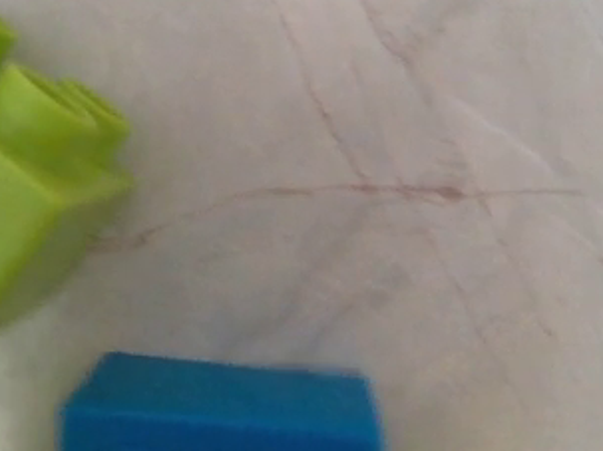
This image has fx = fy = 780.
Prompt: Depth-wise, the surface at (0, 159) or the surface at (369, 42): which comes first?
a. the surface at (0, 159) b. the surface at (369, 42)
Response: a

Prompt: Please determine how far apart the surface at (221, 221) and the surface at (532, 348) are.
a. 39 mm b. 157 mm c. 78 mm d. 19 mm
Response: a

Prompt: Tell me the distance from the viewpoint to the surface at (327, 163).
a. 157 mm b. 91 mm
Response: b

